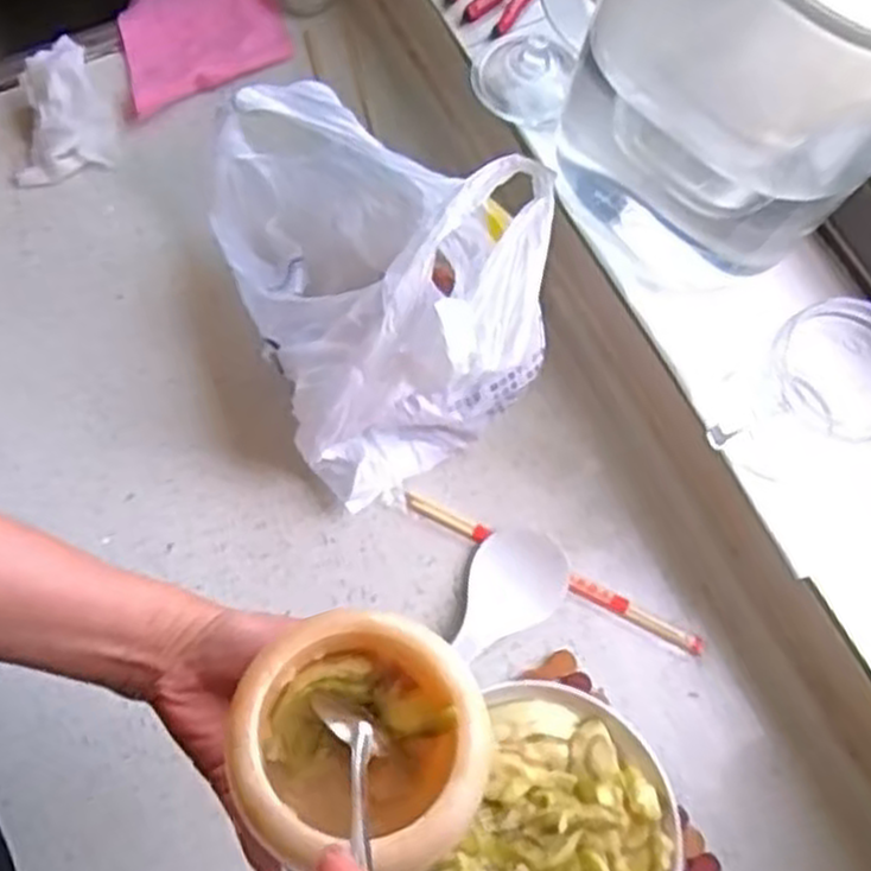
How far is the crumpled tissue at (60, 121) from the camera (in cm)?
75.5
